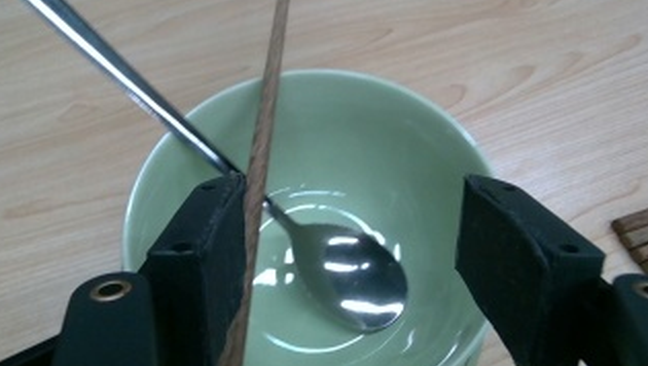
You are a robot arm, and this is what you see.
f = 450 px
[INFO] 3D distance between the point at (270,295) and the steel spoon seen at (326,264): 3.6 cm
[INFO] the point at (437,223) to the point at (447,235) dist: 0.7 cm
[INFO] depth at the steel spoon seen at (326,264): 16.5 cm
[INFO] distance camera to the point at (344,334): 17.6 cm
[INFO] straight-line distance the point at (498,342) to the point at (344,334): 6.6 cm
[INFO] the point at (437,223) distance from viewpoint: 17.7 cm
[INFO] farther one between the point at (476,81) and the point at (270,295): the point at (476,81)
